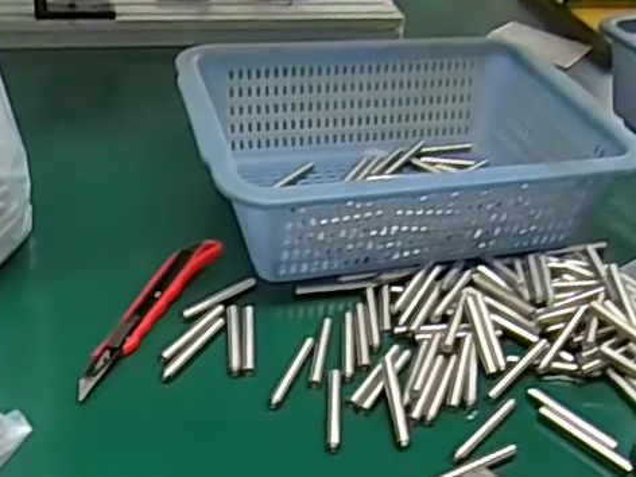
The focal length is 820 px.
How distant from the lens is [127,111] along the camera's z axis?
100.7cm

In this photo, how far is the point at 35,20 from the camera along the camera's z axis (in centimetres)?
87.6

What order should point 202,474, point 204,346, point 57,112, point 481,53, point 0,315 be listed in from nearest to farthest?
point 202,474 < point 204,346 < point 0,315 < point 481,53 < point 57,112

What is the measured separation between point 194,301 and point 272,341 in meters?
0.064

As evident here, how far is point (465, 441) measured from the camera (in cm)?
45.6

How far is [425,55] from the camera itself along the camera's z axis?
28.26 inches

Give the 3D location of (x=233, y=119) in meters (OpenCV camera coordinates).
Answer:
(-0.070, -0.099, 0.687)

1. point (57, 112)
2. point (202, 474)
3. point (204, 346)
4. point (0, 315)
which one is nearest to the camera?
point (202, 474)

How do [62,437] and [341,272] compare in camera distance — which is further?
[341,272]

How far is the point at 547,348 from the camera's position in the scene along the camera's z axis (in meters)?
0.511

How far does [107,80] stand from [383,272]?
546mm

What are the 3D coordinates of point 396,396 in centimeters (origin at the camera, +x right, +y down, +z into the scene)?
(4.5, 9.1, 47.2)

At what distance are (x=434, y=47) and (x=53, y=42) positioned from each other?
0.427 meters

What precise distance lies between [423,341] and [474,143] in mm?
290

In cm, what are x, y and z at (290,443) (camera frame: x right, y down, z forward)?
(-1.5, 11.3, 45.2)

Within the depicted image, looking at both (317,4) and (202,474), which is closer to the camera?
(202,474)

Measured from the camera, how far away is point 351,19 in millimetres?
1003

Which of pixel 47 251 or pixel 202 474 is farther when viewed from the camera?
pixel 47 251

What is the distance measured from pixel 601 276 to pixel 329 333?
20.1cm

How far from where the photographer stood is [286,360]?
50.0cm

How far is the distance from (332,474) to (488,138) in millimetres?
402

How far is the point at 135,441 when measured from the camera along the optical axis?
1.467 feet

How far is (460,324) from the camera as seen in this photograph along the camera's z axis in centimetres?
53.0
